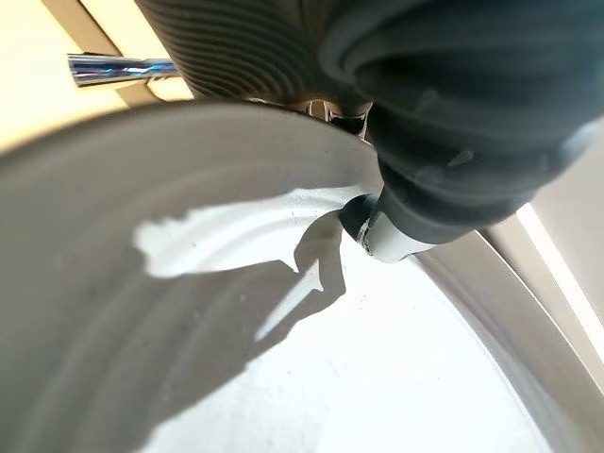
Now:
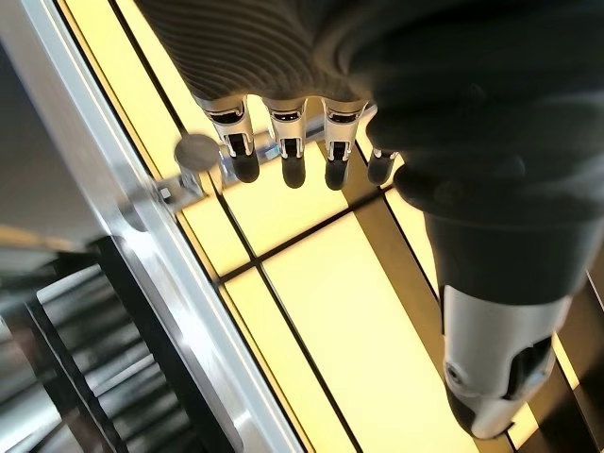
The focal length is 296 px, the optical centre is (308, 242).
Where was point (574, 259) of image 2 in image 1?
on the gripper
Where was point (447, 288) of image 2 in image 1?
on the gripper
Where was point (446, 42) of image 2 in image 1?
on the gripper
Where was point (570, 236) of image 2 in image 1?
on the gripper
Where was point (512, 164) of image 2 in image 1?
on the gripper
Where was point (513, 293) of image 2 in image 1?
on the gripper
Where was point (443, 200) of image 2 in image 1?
on the gripper
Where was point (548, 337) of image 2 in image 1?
on the gripper
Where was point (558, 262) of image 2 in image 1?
on the gripper
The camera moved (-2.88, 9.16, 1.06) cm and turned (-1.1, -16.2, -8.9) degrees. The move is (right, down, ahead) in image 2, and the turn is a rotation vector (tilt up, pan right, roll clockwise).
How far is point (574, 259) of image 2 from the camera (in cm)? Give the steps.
In image 1: it moves with the camera, so can't triangulate
Depth by eye ≈ 5.1 cm
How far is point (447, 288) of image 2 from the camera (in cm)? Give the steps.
In image 1: it moves with the camera, so can't triangulate
Depth by eye ≈ 6.7 cm
